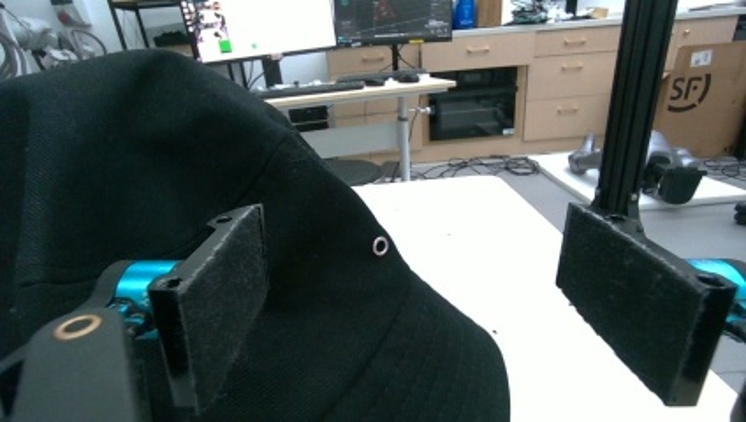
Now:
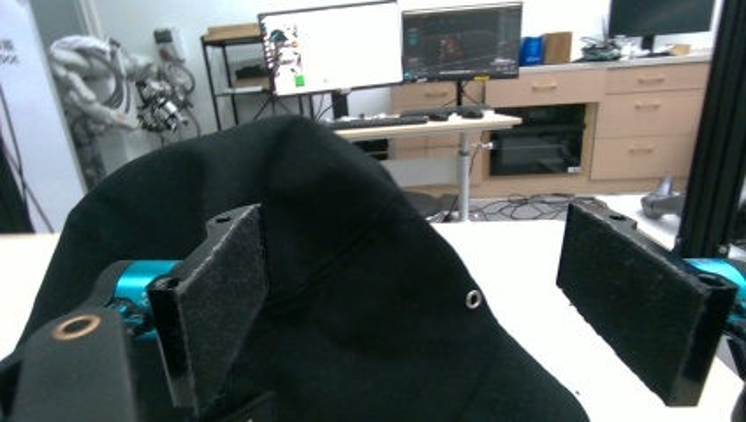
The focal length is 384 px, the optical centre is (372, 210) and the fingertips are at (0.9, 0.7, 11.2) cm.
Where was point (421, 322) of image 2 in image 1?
[324, 273]
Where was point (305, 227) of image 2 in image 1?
[183, 178]
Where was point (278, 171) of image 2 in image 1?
[143, 114]
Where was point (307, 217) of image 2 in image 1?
[184, 166]
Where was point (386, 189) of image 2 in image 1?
[272, 129]
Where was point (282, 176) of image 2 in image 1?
[148, 120]
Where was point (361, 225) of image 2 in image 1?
[249, 172]
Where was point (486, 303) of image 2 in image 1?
[395, 249]
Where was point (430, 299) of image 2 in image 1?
[331, 248]
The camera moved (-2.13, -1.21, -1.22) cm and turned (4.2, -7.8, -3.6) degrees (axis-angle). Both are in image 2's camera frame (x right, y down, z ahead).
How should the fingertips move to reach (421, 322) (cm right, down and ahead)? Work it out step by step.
Match in image 1: (324, 273)
Lens distortion: small
Corrected for the turn = (324, 273) rotated by (-4.2, 7.8, 3.6) degrees = (371, 300)
Shift in x = 371 - 421 = -50 px
Pixels from centre = 371 - 372 = -1 px
Depth = (focal length * move right - pixels from centre * move ahead) / shift = (384 * (-2.13) - (-1) * (-1.22)) / (-50) = (-817.92 - 1.22) / (-50) = -819.14 / (-50) = 16.4 cm
Right of the camera = (x - centre x) * depth / focal length = (421 - 372) * 16.4 / 384 = 2.1 cm
Down from the camera = (y - centre y) * depth / focal length = (322 - 210) * 16.4 / 384 = 4.8 cm
From the fingertips = (right, down, depth) - fingertips = (2.1, 4.8, 16.4) - (0.9, 0.7, 11.2) = (1.2, 4.1, 5.2) cm
Between the fingers? no
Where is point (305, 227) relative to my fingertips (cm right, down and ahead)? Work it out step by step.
Match in image 1: (183, 178)
Lens distortion: small
Corrected for the turn = (183, 178) rotated by (-4.2, 7.8, 3.6) degrees = (246, 198)
Shift in x = 246 - 305 = -59 px
Pixels from centre = 246 - 372 = -126 px
Depth = (focal length * move right - pixels from centre * move ahead) / shift = (384 * (-2.13) - (-126) * (-1.22)) / (-59) = (-817.92 - 153.72) / (-59) = -971.64 / (-59) = 16.5 cm
Right of the camera = (x - centre x) * depth / focal length = (305 - 372) * 16.5 / 384 = -2.9 cm
Down from the camera = (y - centre y) * depth / focal length = (227 - 210) * 16.5 / 384 = 0.7 cm
From the fingertips = (right, down, depth) - fingertips = (-2.9, 0.7, 16.5) - (0.9, 0.7, 11.2) = (-3.8, 0.0, 5.3) cm
Between the fingers? no
